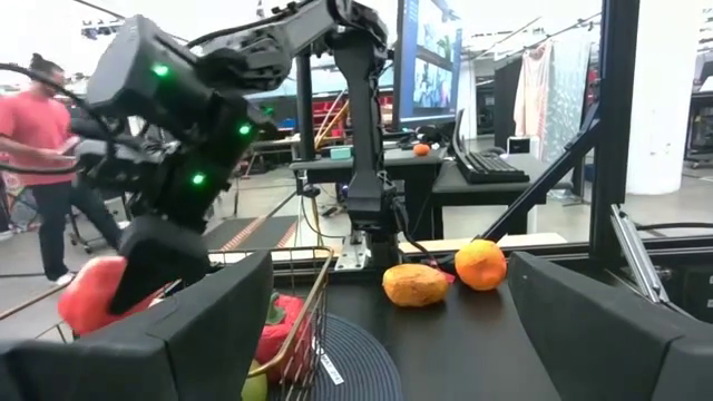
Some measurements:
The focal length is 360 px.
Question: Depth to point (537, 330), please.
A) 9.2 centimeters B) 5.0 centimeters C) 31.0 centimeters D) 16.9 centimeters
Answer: A)

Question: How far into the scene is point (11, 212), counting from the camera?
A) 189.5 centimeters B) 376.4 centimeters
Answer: B)

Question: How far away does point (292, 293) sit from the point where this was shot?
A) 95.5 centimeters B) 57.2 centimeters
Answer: B)

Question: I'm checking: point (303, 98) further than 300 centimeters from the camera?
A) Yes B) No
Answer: B)

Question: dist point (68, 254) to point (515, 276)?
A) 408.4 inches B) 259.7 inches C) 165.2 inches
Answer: C)

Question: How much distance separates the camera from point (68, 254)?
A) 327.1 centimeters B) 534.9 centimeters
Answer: A)

